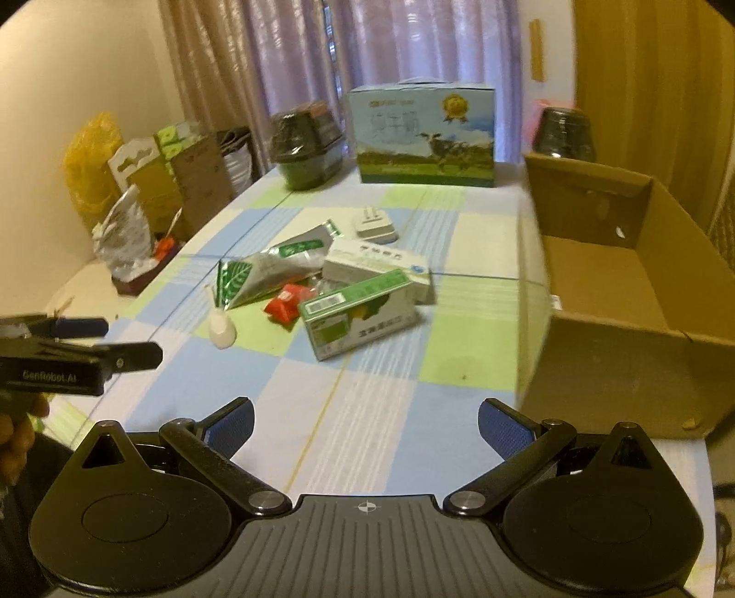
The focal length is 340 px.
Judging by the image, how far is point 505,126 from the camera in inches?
49.01

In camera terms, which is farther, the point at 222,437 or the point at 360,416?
the point at 360,416

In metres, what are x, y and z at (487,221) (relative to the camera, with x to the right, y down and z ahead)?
(0.196, -0.155, 0.513)

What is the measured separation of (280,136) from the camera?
598mm

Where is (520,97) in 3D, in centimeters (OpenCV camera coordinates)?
(65.6, -93.5, 113.0)

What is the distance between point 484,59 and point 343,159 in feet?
2.944

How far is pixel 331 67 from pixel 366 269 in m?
1.394

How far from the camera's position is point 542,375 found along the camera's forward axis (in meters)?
0.213

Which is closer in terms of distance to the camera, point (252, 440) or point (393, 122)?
point (252, 440)

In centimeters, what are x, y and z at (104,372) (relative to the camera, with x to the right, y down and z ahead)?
(-14.3, 3.0, 14.7)

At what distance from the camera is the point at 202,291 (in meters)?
0.478

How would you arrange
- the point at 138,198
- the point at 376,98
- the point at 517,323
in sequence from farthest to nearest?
the point at 138,198
the point at 376,98
the point at 517,323

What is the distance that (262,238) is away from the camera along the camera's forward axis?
565 mm

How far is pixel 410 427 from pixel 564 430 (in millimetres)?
211

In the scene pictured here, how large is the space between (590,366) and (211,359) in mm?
374

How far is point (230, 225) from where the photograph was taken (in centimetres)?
62.4

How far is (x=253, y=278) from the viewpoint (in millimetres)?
430

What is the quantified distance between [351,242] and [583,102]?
2.078ft

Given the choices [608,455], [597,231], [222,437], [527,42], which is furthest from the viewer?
[527,42]

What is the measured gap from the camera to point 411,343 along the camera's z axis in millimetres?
352

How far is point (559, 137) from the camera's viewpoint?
0.449 metres

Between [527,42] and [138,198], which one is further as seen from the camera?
[138,198]

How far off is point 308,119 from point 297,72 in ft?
3.527
